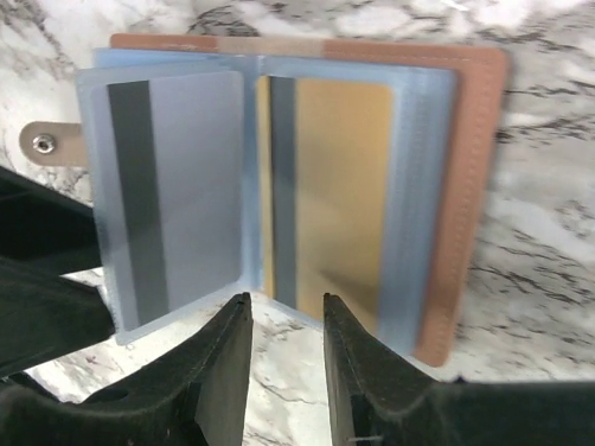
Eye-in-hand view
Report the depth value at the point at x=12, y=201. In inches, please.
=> 5.5 inches
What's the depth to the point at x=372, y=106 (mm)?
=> 133 millimeters
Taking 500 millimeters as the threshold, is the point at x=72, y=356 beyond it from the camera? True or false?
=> false
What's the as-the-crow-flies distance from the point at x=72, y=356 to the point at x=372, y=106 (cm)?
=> 30.9 centimeters
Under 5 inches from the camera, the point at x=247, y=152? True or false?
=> false
